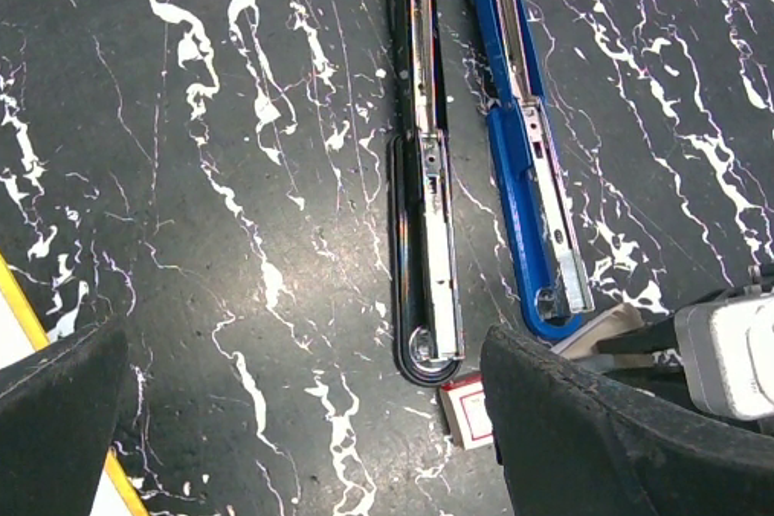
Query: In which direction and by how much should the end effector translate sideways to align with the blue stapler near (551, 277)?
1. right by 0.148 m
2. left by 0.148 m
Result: 1
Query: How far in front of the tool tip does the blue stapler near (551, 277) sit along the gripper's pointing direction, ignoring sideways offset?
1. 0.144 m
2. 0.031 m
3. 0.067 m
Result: 1
